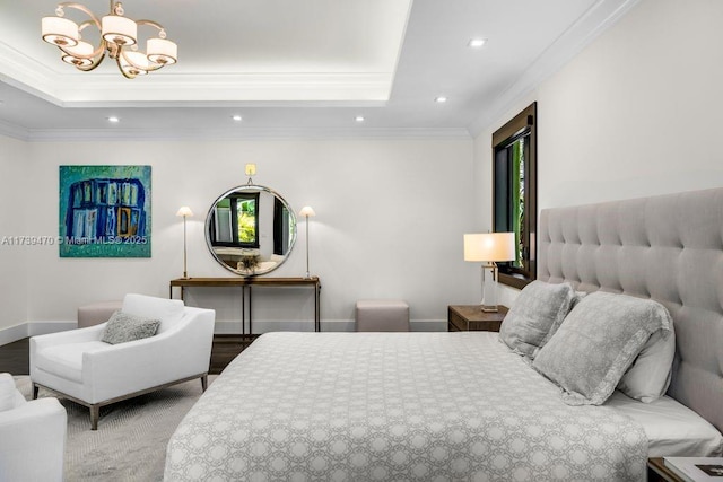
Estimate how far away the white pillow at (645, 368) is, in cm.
187.9
